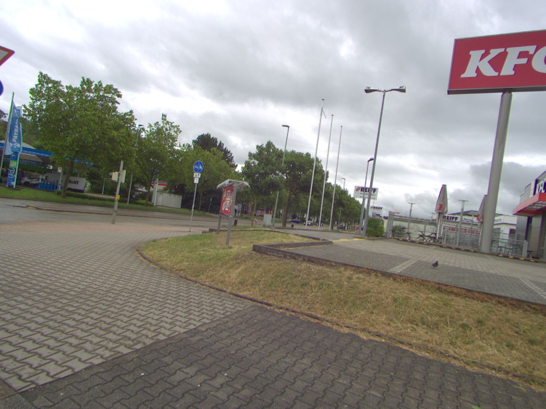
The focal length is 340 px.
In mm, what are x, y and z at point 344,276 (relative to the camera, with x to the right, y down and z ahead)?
(1193, 1162, 5646)

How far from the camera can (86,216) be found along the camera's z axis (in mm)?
21104

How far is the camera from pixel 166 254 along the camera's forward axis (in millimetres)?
8056

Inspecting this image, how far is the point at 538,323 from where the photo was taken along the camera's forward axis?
4.41 m

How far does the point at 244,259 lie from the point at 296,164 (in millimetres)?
28616

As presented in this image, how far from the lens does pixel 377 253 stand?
390 inches

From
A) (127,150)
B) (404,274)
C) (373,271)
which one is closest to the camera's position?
(373,271)

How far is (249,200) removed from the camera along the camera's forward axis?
73911mm

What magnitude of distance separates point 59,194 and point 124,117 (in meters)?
13.3

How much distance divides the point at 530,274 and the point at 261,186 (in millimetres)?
20876

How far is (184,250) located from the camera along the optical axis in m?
8.18

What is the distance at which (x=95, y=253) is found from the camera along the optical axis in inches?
294

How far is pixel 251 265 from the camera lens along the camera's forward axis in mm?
6358

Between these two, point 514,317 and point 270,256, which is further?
point 270,256

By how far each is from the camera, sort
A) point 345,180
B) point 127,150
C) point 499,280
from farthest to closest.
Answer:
point 345,180
point 127,150
point 499,280

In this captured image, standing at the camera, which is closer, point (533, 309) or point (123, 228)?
point (533, 309)

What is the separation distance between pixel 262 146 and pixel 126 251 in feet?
73.9

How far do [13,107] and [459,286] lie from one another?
1771 inches

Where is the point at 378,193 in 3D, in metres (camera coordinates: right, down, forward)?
(13.12, -1.31, 42.28)

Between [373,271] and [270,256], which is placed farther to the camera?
[270,256]

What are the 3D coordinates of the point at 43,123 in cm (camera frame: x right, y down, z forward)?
(-2231, -760, 3262)

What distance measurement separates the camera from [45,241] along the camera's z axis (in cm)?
829

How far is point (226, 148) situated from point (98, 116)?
44.2m
